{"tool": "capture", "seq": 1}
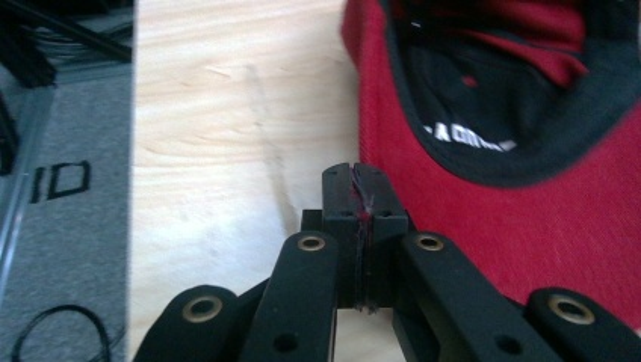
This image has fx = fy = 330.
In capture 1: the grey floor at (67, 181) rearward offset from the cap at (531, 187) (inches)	28.2
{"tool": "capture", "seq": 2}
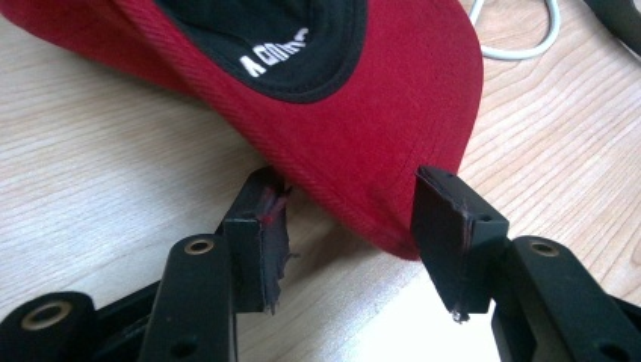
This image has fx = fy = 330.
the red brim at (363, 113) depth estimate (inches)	6.3
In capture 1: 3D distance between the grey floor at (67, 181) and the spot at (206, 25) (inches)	35.0
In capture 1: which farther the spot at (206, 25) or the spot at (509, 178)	spot at (206, 25)
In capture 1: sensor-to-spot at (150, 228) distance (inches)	6.7
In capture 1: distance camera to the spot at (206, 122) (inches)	8.2
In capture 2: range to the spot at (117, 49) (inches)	4.9
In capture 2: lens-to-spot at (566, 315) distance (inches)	2.1
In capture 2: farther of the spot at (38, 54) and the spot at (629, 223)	spot at (629, 223)
